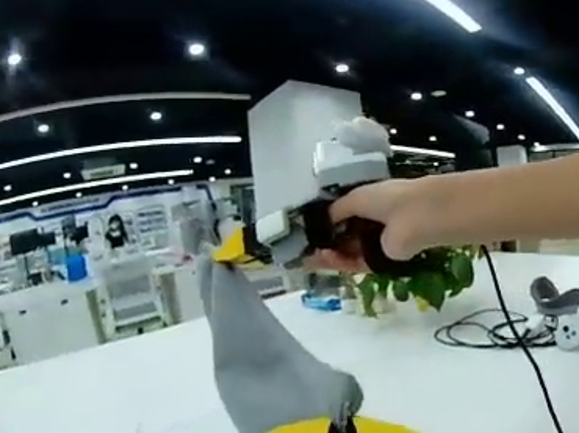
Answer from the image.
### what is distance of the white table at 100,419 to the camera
48.2 cm.

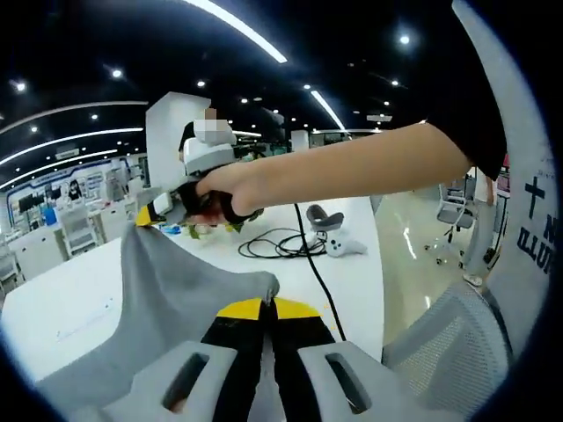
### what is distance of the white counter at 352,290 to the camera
39.0 cm.

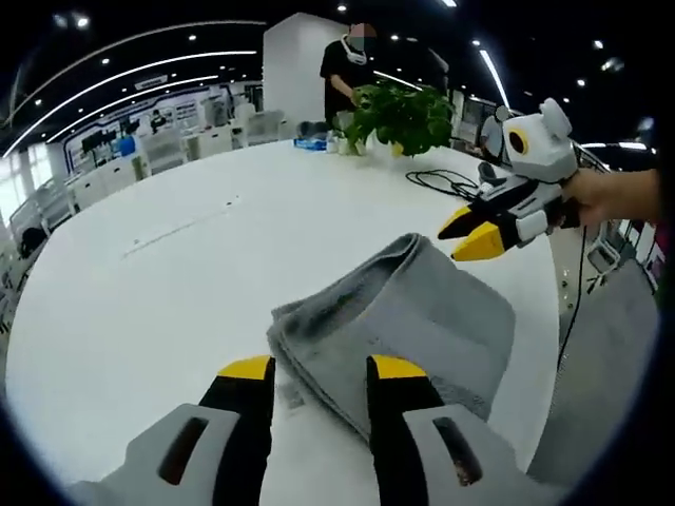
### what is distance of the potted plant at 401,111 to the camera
51.9 cm.

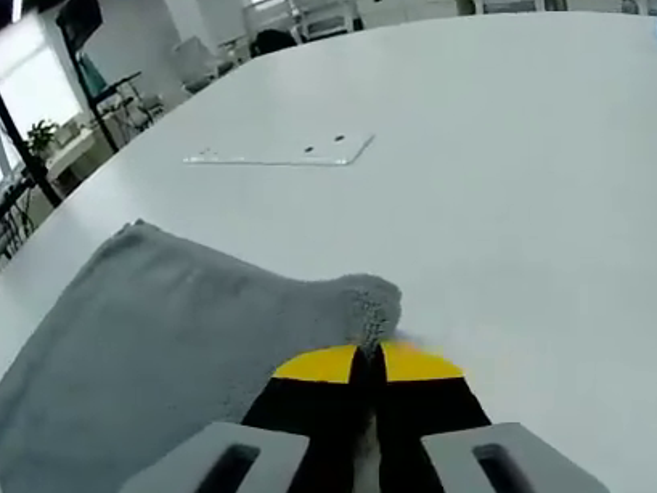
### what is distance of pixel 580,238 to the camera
15.5 cm.

